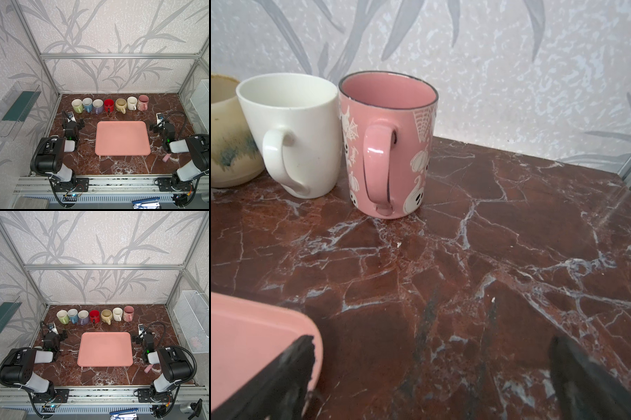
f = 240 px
How far is the pink mug at (389, 145) in front of your fingers, counting only the gripper's forward direction? Roughly is fine.
10 centimeters.
Which way is the pink mug at (389, 145) from the fingertips, left or right, and how far? Roughly is fine.
Around 3 centimeters left.
Where is the pink mug at (389, 145) vertically relative to where my hand is pointing, in the wrist camera image? Roughly is fine.
You need 5 centimeters up.
